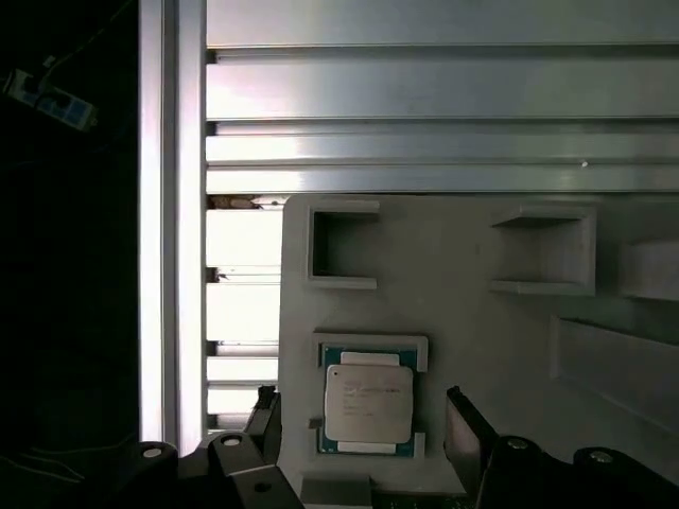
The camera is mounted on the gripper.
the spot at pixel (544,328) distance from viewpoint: 22 centimetres
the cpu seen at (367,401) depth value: 20 centimetres
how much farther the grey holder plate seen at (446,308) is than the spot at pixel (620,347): 5 centimetres
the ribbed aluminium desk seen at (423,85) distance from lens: 23 centimetres
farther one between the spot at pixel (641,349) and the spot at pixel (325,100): the spot at pixel (325,100)
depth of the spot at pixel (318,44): 23 centimetres
